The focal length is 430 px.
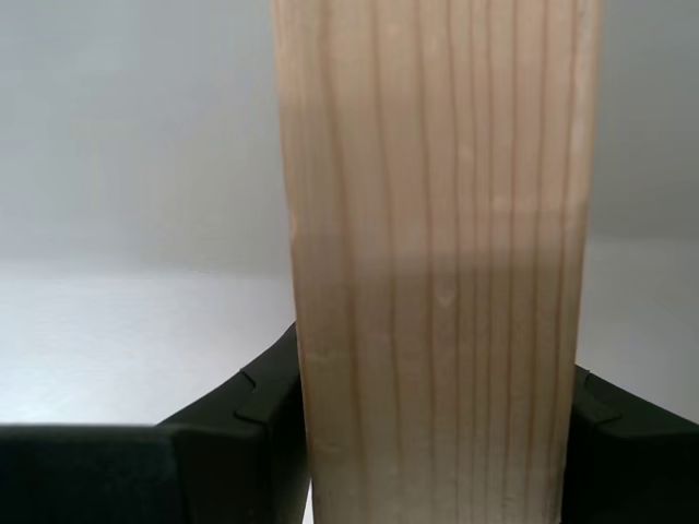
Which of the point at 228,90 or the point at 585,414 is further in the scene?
the point at 228,90

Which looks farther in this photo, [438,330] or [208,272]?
[208,272]

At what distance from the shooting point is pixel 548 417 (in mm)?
60

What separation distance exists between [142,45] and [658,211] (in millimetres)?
152

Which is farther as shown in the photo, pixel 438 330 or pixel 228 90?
pixel 228 90

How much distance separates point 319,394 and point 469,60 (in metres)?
0.048

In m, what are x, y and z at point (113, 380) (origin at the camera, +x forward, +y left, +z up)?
(0.133, 0.076, -0.035)

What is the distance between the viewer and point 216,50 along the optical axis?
114 mm

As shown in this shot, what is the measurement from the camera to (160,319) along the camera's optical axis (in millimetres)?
130

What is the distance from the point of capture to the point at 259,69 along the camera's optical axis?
0.117 metres

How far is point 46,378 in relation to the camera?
0.435ft

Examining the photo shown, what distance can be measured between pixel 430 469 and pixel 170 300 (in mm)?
95

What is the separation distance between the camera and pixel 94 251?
0.125 meters

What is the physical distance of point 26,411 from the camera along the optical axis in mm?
135

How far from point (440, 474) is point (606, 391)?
0.029m

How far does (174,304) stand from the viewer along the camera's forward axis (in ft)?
0.422

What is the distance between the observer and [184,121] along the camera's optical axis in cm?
11.8

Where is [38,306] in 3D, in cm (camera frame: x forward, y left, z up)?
(12.8, 9.6, -1.2)

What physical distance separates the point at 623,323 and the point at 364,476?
107mm

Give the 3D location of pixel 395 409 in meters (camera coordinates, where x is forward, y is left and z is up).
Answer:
(0.061, -0.005, -0.020)

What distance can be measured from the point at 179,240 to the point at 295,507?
0.267 feet
